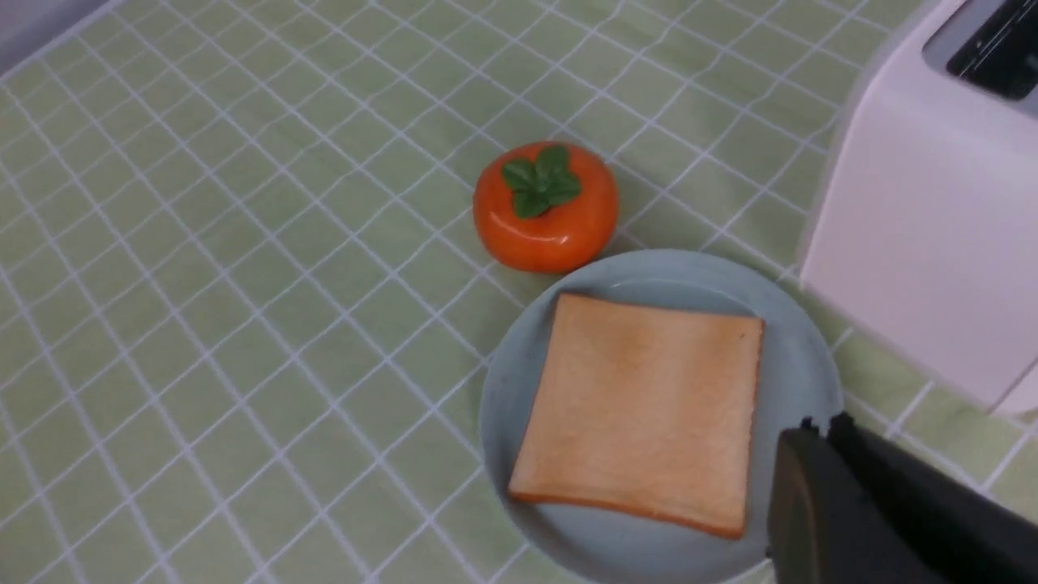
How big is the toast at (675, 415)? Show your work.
Actual size ~ 11.3 cm
Endpoints: (537, 390), (751, 430)
Apparent size = sqrt((751 - 537)**2 + (430 - 390)**2) = 218 px
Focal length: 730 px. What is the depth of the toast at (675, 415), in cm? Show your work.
Depth = focal length * actual size / apparent size = 730 * 11.3 / 218 = 37.8 cm
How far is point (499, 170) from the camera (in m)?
0.442
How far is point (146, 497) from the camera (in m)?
0.442
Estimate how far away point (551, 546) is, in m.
0.367
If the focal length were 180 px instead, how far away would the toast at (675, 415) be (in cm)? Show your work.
Depth = focal length * actual size / apparent size = 180 * 11.3 / 218 = 9.3 cm
